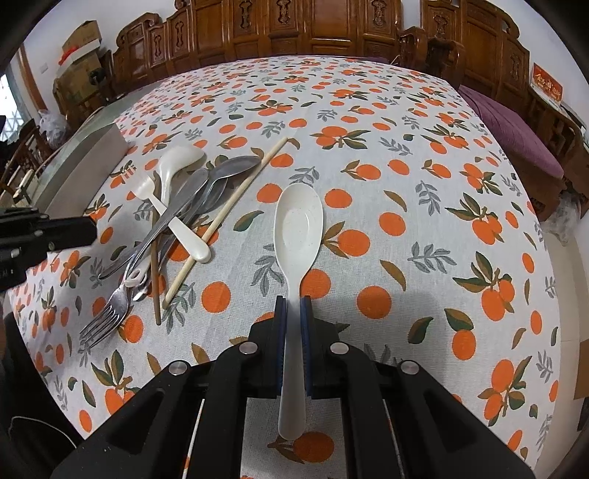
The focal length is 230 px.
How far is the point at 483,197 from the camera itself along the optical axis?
162 mm

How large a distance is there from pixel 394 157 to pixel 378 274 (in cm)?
12.8

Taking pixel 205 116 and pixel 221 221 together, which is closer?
pixel 221 221

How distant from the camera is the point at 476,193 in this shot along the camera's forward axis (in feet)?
0.543

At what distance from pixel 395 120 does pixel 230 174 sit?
0.215m

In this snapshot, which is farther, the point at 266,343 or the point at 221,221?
the point at 221,221

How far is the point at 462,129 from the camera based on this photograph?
22.9cm

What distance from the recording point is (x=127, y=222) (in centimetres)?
18.2

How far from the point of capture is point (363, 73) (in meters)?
0.345

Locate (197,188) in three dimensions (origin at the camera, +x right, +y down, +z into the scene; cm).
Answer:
(-7.9, -5.0, 17.1)

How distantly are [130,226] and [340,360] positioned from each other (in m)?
0.214

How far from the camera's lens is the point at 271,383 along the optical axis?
0.066 metres

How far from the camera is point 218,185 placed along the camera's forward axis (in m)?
0.175

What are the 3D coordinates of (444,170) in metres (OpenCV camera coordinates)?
(0.153, -0.079, 0.182)

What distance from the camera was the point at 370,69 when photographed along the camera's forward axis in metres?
0.367

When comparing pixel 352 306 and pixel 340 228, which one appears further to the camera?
pixel 340 228

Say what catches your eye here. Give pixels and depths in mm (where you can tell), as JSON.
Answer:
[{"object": "metal fork", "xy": [110, 313], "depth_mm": 134}, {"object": "white spoon", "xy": [299, 224], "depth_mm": 154}, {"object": "purple cushion", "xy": [511, 129]}]

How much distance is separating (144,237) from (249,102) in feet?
0.800
